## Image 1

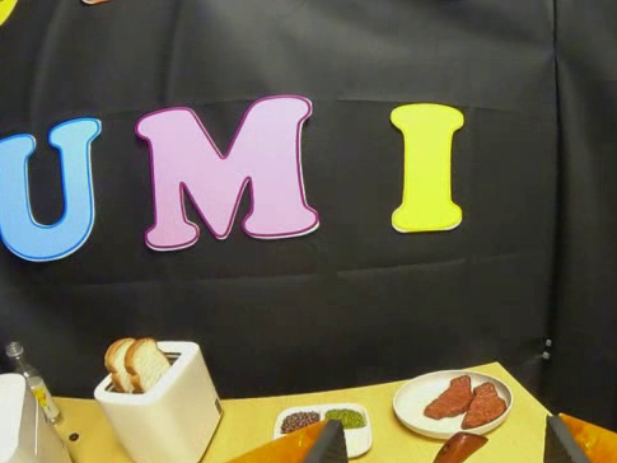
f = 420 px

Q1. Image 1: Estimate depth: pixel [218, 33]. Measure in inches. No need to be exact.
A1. 31

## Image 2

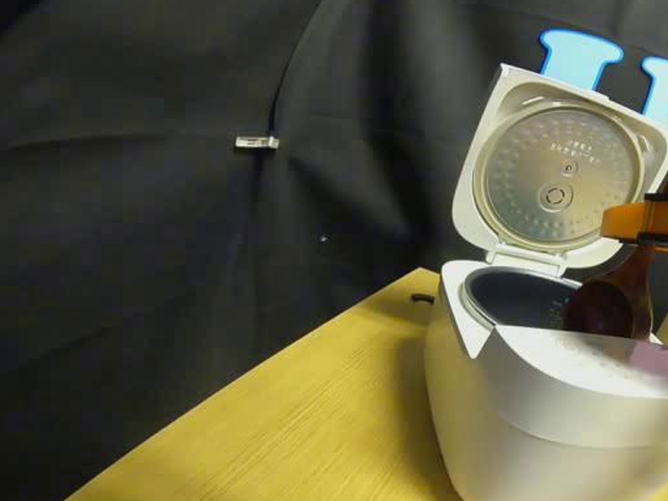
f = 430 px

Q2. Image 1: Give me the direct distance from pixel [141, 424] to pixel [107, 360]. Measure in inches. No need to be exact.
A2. 5

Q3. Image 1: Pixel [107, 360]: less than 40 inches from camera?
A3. Yes

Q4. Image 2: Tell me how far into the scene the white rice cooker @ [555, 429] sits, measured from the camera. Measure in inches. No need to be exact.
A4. 8

